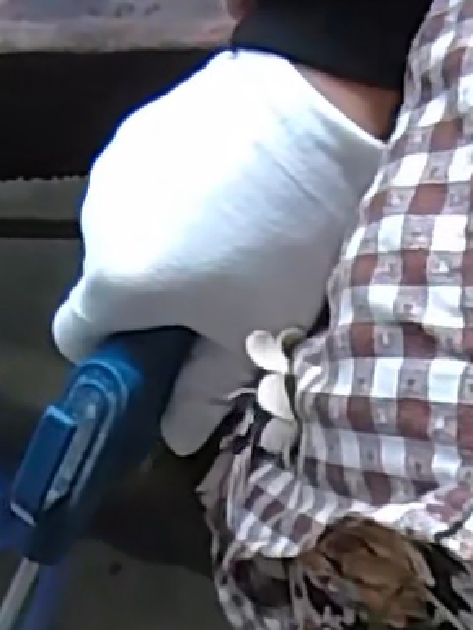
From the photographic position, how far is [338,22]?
0.28 m

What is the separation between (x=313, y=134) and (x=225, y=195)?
2.9 centimetres

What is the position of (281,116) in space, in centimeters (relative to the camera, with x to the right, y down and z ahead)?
(1.2, -5.4, 27.6)

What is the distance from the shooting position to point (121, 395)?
297mm

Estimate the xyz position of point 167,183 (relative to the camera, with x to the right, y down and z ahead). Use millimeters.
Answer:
(-20, -39, 300)

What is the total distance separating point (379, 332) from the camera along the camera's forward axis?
0.22m

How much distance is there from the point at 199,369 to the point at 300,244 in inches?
2.18

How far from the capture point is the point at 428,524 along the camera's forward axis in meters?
0.19

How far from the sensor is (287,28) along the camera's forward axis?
0.28 meters

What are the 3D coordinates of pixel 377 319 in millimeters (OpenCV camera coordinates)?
(29, 1, 219)

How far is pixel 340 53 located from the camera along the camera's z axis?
10.94 inches

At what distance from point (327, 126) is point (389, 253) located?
6.4 centimetres

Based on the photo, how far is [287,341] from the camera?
299 millimetres

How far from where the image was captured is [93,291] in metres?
0.29

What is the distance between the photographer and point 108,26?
57.7 centimetres

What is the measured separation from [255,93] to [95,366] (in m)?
0.09

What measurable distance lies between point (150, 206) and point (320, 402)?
88 millimetres
